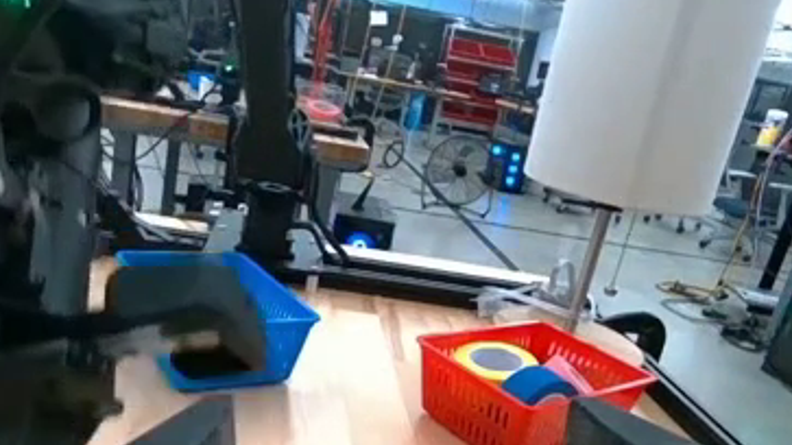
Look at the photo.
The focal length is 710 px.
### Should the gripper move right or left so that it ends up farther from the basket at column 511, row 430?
left

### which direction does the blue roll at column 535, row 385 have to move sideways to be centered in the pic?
left

